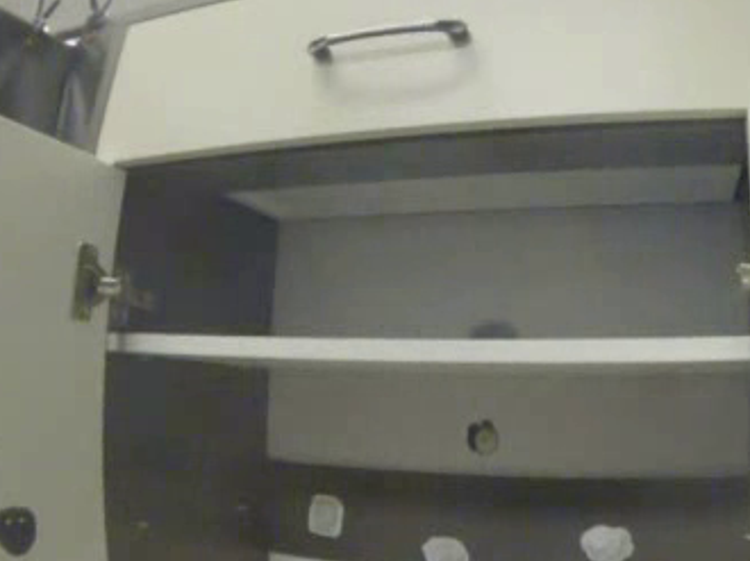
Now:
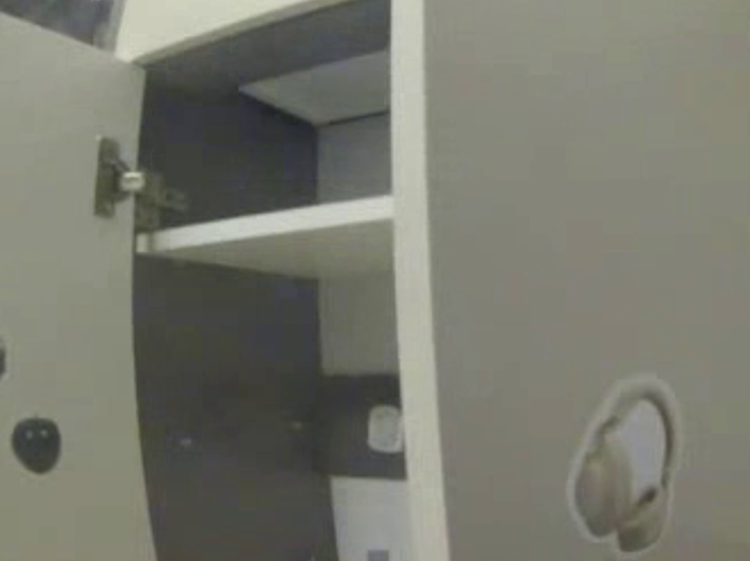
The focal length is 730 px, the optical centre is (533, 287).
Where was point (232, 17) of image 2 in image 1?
[213, 141]
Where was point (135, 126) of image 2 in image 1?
[113, 230]
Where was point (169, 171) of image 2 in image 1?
[140, 270]
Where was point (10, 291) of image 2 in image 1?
out of view
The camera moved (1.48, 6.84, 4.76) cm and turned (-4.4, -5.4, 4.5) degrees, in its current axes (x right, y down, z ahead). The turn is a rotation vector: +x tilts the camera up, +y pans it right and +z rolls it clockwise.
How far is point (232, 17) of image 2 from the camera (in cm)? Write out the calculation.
Match in image 1: (213, 141)
Lens distortion: too large to triangulate
Depth by eye: about 43.4 cm
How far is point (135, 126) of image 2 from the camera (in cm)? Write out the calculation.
Match in image 1: (113, 230)
Lens distortion: too large to triangulate
Depth by eye: about 47.2 cm
